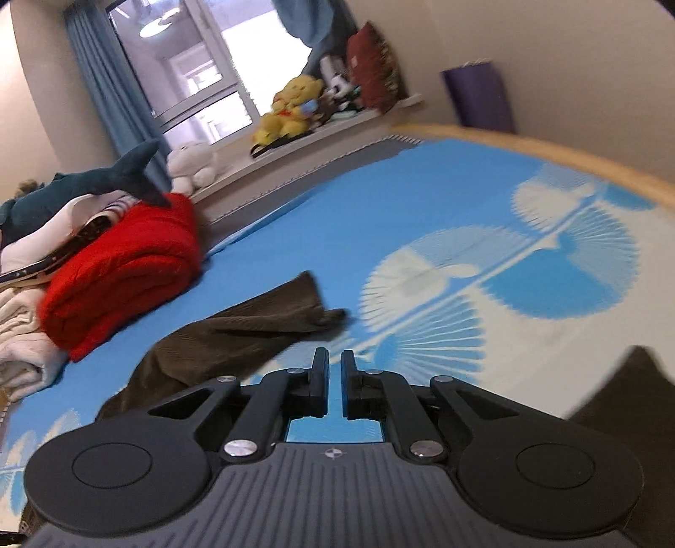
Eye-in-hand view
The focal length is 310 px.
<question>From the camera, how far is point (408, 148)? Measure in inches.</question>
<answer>about 38.5 inches</answer>
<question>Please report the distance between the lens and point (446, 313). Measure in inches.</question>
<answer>about 14.5 inches</answer>
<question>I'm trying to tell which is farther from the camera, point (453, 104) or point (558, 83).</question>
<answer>point (453, 104)</answer>
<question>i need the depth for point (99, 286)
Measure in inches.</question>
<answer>about 26.2 inches</answer>
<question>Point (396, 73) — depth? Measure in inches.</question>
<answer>about 41.6 inches</answer>
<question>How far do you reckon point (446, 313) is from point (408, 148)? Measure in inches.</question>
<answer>about 30.9 inches</answer>
